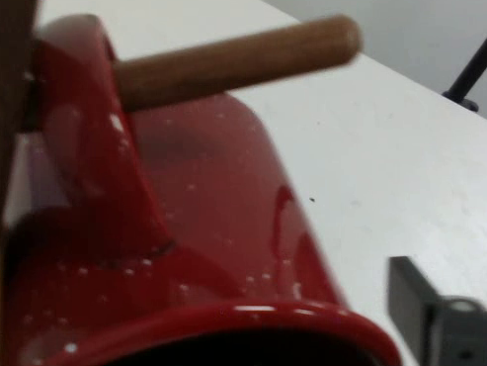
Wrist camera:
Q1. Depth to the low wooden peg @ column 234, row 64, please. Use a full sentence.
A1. The low wooden peg @ column 234, row 64 lies at roughly 0.110 metres from the camera.

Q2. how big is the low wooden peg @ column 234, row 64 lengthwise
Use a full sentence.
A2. End to end, the low wooden peg @ column 234, row 64 spans about 0.046 metres.

